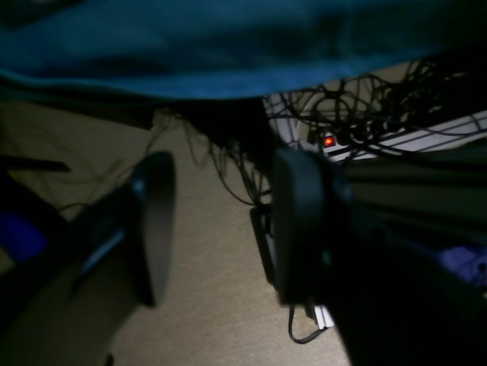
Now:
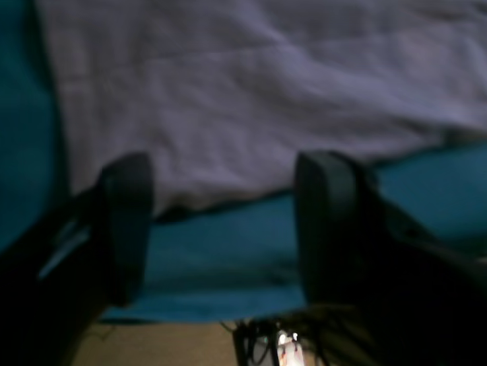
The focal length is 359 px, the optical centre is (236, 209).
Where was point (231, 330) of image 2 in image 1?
[249, 207]
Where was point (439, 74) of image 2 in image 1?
out of view
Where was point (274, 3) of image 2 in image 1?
out of view
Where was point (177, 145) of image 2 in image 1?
out of view
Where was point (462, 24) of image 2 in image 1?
out of view
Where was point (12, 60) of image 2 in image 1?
out of view
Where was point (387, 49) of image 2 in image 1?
out of view
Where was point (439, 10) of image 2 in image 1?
out of view
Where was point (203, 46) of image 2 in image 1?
out of view
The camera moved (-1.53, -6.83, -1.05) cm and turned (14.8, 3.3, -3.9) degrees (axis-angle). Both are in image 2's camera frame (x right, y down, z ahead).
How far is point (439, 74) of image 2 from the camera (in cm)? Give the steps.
Match in image 1: out of view, so can't triangulate
Estimated depth ~ 21.6 cm
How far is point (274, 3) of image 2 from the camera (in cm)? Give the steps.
Match in image 1: out of view, so can't triangulate
Estimated depth ~ 21.5 cm
